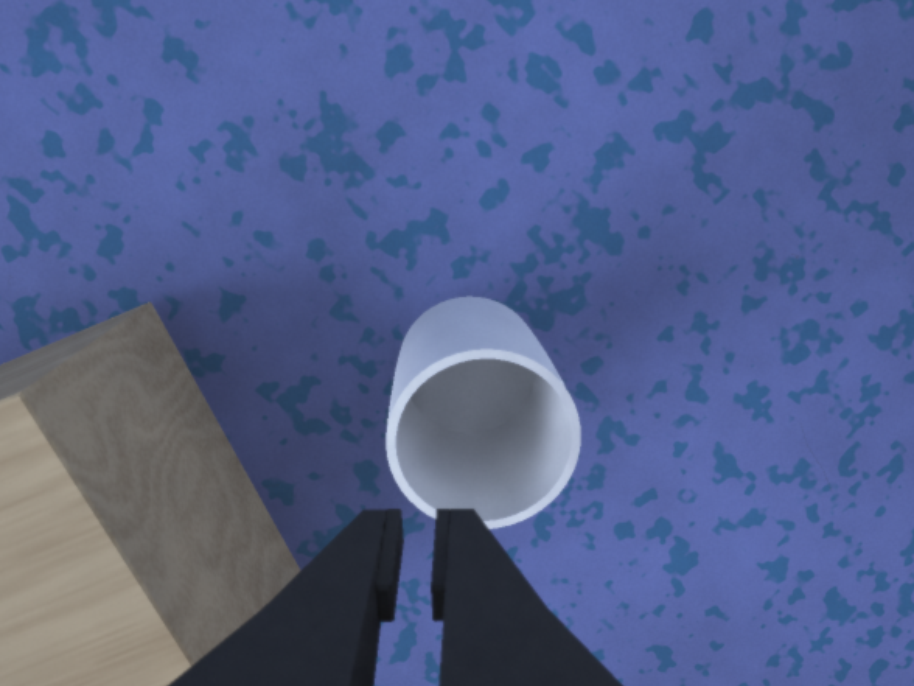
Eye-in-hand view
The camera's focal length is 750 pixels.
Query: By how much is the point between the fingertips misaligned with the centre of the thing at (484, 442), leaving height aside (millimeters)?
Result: 12
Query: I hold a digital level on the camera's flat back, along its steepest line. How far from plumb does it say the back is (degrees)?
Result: 73
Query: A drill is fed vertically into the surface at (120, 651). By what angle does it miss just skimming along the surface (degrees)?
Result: 90
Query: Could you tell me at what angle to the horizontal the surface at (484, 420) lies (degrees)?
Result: 1
